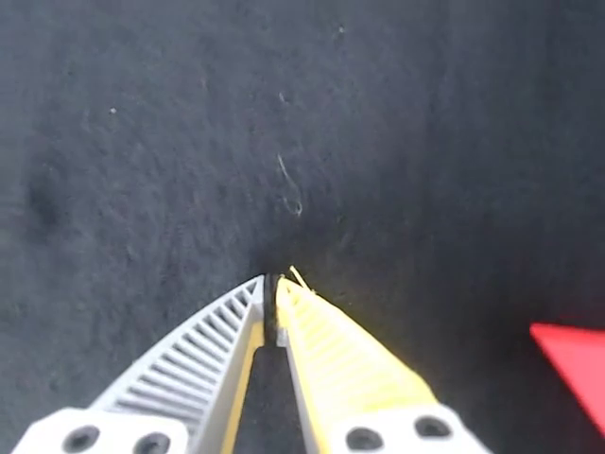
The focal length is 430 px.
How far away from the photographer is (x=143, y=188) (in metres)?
0.154

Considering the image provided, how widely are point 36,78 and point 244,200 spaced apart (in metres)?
0.082

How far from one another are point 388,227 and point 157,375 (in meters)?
0.093

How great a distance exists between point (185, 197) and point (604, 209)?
0.143 metres

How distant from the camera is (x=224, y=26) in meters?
0.142

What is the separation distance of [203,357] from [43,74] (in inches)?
4.62

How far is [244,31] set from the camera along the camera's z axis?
0.142 metres

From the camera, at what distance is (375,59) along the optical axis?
14.1cm

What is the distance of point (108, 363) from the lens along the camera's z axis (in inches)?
6.63

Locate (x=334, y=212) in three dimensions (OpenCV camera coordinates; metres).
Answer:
(0.015, -0.003, 0.152)

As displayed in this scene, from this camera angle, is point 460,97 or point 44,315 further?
point 44,315

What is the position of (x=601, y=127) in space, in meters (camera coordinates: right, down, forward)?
(0.100, -0.031, 0.139)

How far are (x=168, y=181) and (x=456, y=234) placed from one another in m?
0.103

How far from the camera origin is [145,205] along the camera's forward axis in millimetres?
155

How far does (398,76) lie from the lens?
14.2cm

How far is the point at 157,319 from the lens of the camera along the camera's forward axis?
0.164 m

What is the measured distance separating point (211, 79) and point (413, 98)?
0.068m

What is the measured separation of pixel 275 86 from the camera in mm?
145

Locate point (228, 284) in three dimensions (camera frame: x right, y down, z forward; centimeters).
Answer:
(-2.4, 2.3, 16.0)
